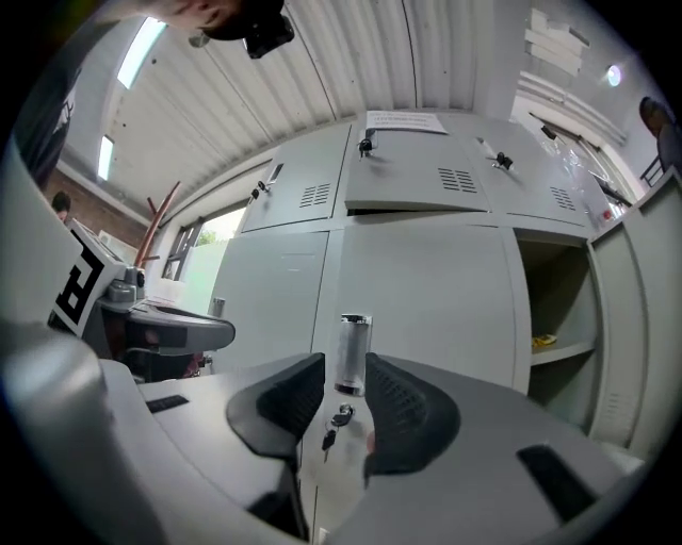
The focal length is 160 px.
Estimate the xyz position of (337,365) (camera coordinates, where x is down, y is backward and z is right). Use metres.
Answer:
(0.125, -0.203, -0.010)

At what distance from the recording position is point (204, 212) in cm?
212.3

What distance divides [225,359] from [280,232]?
29.2 cm

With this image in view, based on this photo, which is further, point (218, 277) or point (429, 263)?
point (218, 277)

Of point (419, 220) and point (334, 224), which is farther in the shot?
point (334, 224)

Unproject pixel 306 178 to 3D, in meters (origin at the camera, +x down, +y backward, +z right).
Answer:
(-0.247, -0.374, -0.098)

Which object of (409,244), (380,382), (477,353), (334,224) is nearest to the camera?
(380,382)

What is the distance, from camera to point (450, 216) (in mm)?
227

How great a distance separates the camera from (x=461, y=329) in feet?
0.56

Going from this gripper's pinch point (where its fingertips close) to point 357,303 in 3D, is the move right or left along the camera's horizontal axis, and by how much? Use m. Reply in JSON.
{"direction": "right", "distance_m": 0.025}

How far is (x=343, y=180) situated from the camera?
1.077ft

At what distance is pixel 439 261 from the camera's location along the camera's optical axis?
0.682 ft

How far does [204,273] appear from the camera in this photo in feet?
5.67

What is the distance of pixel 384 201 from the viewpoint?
0.25 meters

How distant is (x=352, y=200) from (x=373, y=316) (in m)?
0.19

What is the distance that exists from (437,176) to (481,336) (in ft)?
0.90

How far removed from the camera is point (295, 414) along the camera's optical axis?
2.65 inches

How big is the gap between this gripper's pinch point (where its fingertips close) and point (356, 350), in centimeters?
10.7

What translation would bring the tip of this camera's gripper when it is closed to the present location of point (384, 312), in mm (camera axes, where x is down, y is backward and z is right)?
(-2, -102, 59)

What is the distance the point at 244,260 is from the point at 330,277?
0.727 feet

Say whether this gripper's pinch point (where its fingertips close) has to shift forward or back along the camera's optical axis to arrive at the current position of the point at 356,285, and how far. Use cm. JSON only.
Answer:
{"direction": "forward", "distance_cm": 12.7}

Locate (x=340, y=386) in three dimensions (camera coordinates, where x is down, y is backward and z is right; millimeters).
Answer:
(150, -189, -6)

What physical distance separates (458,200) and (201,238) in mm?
3190

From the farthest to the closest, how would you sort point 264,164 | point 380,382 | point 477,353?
1. point 264,164
2. point 477,353
3. point 380,382

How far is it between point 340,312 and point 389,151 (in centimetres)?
33.6

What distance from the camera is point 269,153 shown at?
4.432 ft
